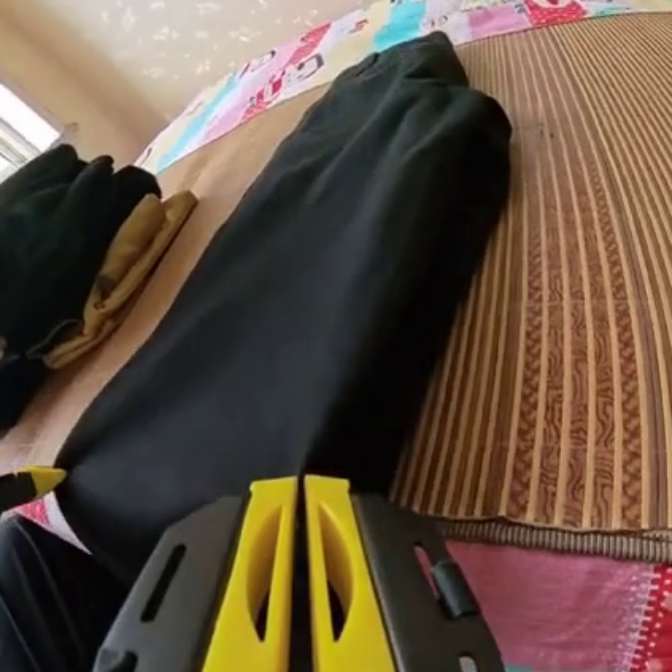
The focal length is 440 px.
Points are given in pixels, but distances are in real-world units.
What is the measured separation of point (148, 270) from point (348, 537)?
651 millimetres

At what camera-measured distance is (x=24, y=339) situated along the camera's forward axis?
60.3 centimetres

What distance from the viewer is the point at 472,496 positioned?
7.92 inches

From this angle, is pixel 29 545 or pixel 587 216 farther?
pixel 29 545

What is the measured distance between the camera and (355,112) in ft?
1.842

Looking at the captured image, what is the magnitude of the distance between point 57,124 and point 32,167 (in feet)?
4.830

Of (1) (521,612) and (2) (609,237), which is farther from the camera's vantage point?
(2) (609,237)

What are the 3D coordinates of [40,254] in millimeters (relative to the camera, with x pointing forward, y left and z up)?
(547, 393, 140)

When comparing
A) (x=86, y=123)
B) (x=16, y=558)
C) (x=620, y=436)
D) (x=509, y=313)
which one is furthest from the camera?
(x=86, y=123)

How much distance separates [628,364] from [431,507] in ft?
0.420

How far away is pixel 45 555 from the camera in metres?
0.422

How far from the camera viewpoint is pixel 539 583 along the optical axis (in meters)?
0.164

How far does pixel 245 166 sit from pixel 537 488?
705mm

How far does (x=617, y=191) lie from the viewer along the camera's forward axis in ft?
1.004

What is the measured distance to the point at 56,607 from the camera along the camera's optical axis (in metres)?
0.369

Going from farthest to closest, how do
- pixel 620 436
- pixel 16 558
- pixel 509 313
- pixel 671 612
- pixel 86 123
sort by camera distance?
pixel 86 123 → pixel 16 558 → pixel 509 313 → pixel 620 436 → pixel 671 612

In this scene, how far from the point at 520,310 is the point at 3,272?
616 mm

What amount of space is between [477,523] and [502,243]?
0.208 metres

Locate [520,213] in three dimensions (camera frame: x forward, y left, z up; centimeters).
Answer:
(33.6, -13.8, 10.0)

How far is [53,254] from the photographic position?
0.559m

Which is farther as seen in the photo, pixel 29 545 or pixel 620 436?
pixel 29 545

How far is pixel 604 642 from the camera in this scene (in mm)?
142

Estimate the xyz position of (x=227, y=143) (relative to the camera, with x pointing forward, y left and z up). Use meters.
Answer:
(0.932, 0.214, 0.419)
